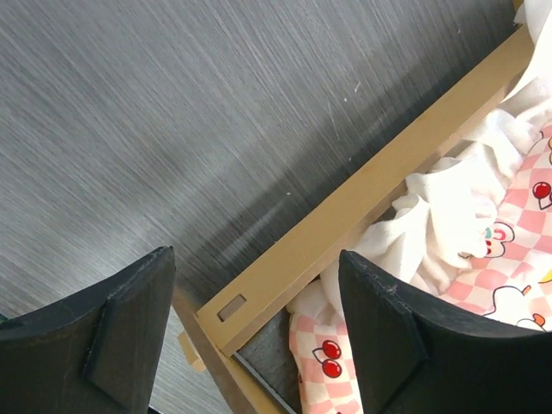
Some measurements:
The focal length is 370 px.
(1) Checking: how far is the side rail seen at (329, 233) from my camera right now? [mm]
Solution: 254 millimeters
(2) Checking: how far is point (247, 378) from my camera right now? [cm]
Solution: 23.1 centimeters
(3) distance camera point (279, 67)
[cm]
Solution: 30.8 centimeters
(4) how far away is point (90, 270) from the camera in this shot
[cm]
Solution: 27.3 centimeters
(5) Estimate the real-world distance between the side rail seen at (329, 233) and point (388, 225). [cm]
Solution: 4.2 centimeters
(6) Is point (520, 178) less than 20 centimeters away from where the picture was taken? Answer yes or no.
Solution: no
